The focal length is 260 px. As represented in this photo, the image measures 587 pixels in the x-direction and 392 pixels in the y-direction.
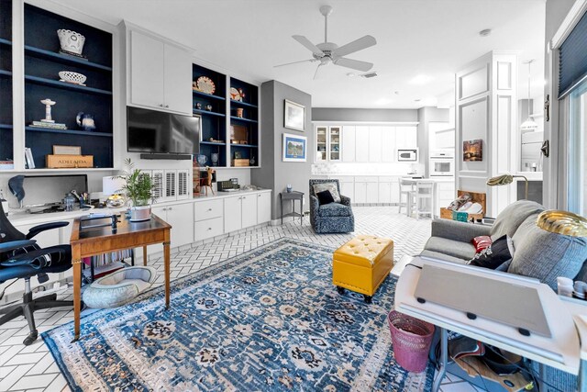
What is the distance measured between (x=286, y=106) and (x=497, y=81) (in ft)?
11.8

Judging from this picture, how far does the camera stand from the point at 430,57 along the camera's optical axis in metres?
4.26

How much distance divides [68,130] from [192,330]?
8.67 ft

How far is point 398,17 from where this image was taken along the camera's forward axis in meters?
3.11

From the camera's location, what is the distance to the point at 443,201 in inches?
277

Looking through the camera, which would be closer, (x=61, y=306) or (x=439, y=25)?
(x=61, y=306)

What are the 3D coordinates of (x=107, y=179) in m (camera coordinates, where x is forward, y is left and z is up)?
(2.85, 2.01, 0.18)

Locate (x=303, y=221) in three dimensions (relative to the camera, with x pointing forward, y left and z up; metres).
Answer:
(5.91, -0.22, -0.57)

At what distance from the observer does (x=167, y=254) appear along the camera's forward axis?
88.7 inches

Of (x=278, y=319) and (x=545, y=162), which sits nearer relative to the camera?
(x=278, y=319)

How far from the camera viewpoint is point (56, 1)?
8.98 feet

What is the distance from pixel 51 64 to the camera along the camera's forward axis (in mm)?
2994

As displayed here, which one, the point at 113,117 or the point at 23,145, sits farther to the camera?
the point at 113,117

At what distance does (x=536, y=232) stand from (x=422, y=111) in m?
7.28

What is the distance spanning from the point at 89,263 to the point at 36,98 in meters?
1.90

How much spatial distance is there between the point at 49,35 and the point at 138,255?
2689 millimetres

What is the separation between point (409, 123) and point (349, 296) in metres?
6.97

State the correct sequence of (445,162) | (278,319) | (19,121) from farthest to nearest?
1. (445,162)
2. (19,121)
3. (278,319)

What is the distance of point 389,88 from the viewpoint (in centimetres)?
600

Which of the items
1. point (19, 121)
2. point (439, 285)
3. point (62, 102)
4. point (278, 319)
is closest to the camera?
point (439, 285)

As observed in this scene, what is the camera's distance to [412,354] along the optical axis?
5.10 ft

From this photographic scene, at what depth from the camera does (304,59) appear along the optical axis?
423cm

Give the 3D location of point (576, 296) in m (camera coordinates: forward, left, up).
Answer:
(1.15, -1.24, -0.44)
